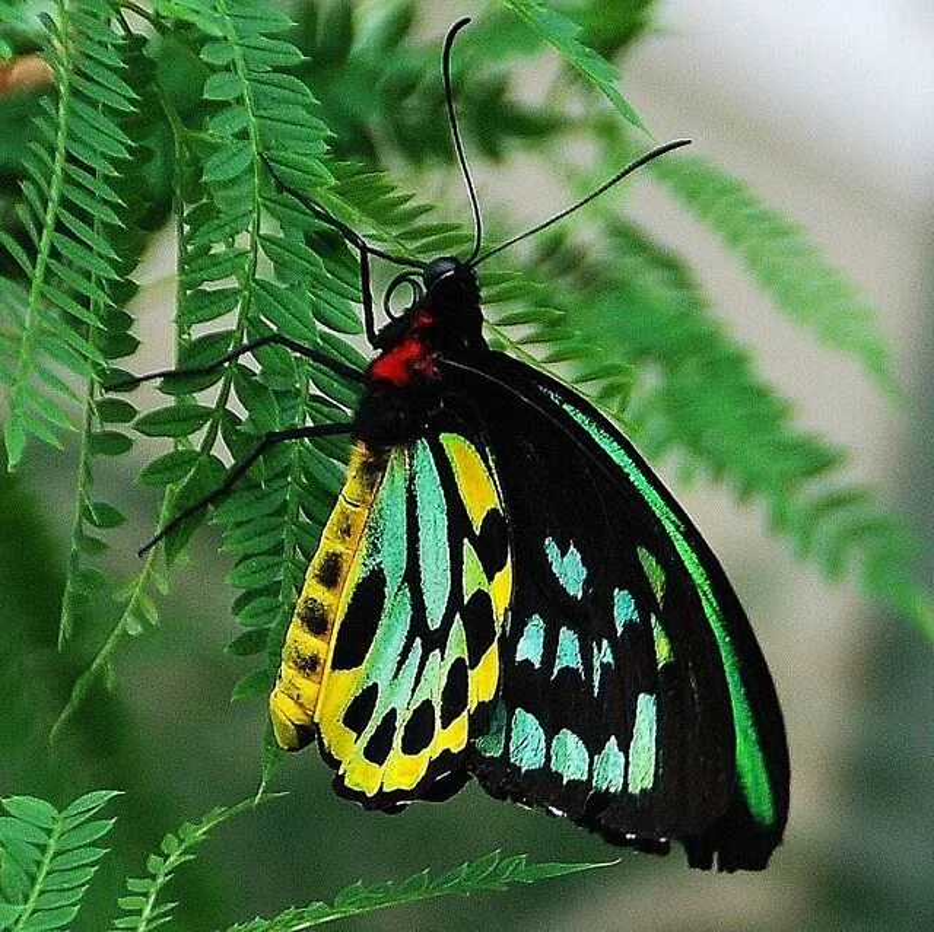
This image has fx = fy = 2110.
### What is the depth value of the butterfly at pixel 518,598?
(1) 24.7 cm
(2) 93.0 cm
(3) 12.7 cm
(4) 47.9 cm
1

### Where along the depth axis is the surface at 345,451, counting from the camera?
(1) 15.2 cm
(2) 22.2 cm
2

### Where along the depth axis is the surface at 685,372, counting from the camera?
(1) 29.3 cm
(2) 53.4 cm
1

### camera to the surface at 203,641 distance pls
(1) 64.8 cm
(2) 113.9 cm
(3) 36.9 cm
3

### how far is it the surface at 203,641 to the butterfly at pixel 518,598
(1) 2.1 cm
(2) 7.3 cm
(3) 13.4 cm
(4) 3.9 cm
3

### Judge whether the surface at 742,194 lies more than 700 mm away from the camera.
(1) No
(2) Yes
1

